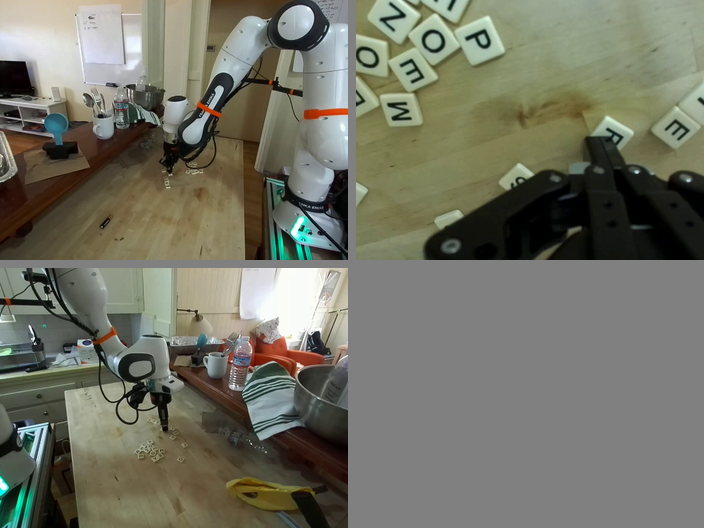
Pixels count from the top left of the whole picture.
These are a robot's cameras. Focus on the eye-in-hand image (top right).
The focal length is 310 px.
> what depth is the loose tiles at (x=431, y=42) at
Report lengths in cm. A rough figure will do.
I'd estimate 15 centimeters.
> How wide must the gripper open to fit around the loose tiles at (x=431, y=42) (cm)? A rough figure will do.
About 2 centimeters, judging by the image.
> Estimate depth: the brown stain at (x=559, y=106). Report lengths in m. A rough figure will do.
0.17 meters.
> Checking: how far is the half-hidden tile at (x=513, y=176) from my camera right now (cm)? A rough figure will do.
Depth: 18 centimeters.
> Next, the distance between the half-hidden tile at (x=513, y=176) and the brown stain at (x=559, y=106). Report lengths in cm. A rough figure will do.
My estimate is 5 centimeters.
